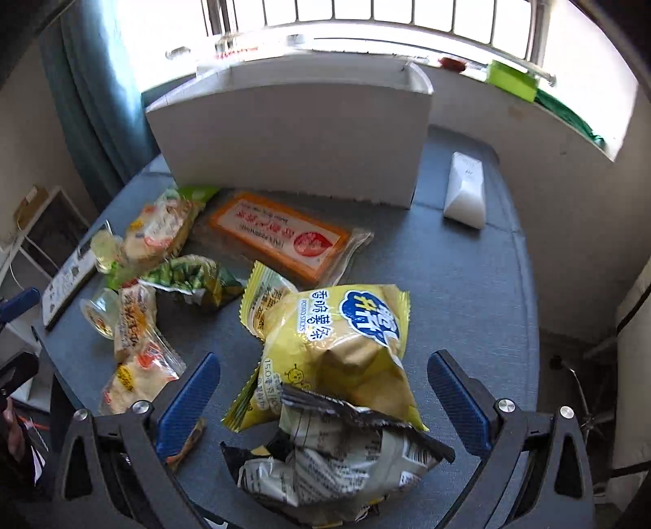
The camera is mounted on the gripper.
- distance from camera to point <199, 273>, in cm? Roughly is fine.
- 15 centimetres
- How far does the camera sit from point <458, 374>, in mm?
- 82 millimetres
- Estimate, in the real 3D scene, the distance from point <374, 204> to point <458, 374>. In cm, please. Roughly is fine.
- 19 centimetres
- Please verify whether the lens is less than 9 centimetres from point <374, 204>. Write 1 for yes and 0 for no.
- 0
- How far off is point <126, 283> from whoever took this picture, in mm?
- 175 millimetres
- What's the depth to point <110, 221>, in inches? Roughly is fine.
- 10 inches
